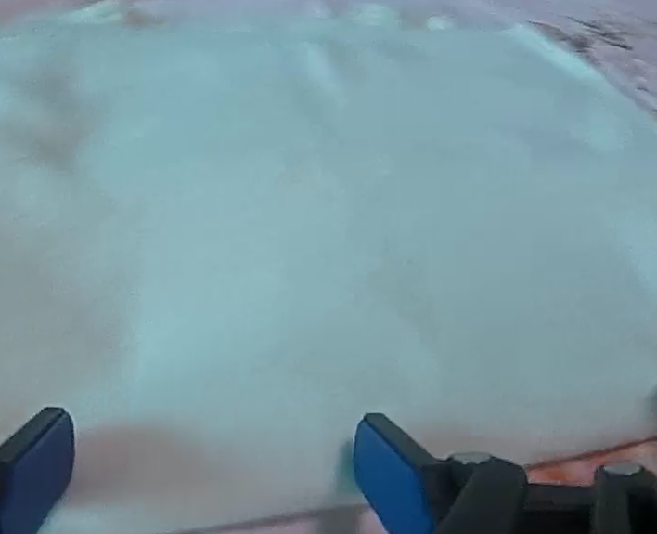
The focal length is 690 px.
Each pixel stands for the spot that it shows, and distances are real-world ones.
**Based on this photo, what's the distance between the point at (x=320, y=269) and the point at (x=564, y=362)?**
8.2 cm.

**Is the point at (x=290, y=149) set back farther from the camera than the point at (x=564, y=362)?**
Yes.

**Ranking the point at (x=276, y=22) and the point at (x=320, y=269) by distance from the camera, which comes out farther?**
The point at (x=276, y=22).

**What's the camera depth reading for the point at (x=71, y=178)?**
22.1 cm.

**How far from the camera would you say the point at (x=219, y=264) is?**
20.6 cm.

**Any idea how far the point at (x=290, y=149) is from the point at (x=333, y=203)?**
3.5 cm.

